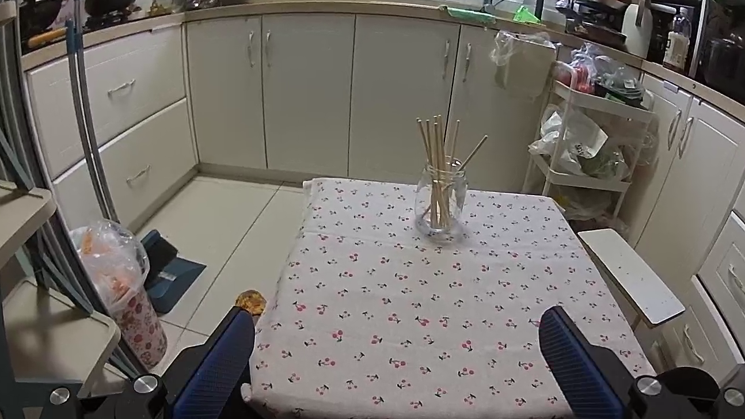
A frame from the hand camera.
Query: Picture-wise, does getting the cherry-print cloth at column 398, row 343 to the jar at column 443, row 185 require moving it down or up?
Result: up
Query: Hey, can you tell me if the jar is wider than 4 centimetres? Answer yes or no.
Result: Yes
